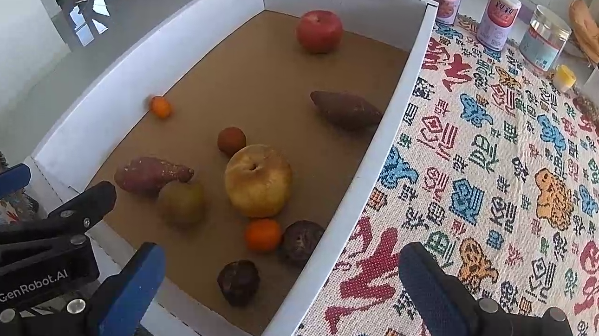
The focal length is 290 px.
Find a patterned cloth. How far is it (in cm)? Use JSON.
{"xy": [501, 174], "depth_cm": 28.1}
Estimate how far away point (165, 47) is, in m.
0.336
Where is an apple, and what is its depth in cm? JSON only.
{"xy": [258, 174], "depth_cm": 24.1}
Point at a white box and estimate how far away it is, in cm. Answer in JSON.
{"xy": [73, 151], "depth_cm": 27.2}
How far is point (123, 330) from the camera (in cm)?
6.6
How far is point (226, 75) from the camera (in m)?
0.386
